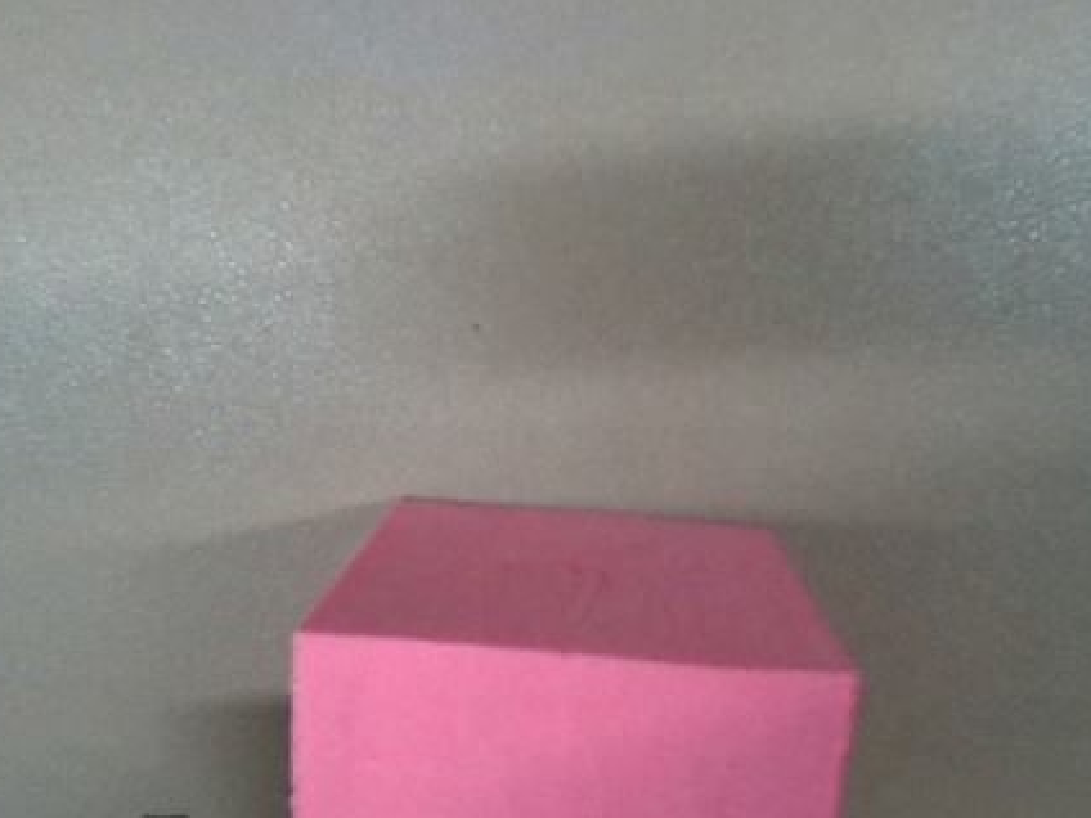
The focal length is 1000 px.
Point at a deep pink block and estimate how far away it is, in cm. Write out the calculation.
Position in the image: (572, 772)
Edges: (291, 802), (836, 806)
Size in the image = sqrt((836 - 291)**2 + (806 - 802)**2) = 545 px
Real size ~ 5.9 cm
Depth = focal length * real size / size in the image = 1000 * 5.9 / 545 = 10.8 cm
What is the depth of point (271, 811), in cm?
17.5
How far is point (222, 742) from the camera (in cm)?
17.2
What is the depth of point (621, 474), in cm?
16.0
